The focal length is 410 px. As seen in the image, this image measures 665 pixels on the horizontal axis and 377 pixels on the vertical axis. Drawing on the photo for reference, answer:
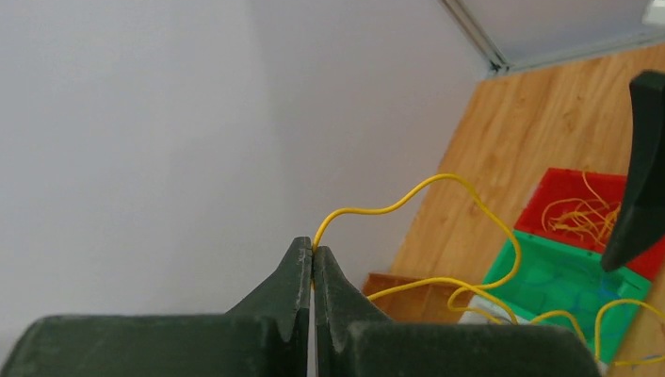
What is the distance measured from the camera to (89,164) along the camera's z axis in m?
0.60

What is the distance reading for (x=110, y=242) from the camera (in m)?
0.61

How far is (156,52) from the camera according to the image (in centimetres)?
64.3

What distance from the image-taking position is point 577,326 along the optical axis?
581mm

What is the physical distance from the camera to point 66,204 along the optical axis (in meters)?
0.58

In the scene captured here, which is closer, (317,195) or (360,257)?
(317,195)

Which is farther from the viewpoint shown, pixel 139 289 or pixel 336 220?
pixel 336 220

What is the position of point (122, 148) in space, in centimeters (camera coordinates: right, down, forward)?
(-32.8, -6.2, 62.1)

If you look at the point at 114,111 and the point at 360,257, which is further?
the point at 360,257

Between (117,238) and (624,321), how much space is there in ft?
2.37

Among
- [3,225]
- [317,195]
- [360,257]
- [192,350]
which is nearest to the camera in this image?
[192,350]

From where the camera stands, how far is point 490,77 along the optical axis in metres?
1.07

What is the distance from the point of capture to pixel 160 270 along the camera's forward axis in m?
0.66

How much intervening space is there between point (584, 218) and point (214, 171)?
1.955 ft

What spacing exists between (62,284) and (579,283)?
774 millimetres

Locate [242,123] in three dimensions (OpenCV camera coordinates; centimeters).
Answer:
(-16.2, -11.5, 72.5)

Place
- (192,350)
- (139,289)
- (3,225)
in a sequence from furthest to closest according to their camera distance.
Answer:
(139,289) → (3,225) → (192,350)

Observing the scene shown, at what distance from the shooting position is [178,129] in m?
0.67

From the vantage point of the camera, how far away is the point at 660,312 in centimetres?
52.5

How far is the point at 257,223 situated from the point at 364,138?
0.30 meters

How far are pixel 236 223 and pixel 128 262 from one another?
189 mm

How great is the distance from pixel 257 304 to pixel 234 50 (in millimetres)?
698

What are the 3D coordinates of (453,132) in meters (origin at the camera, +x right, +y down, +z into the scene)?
(0.297, -0.137, 1.019)
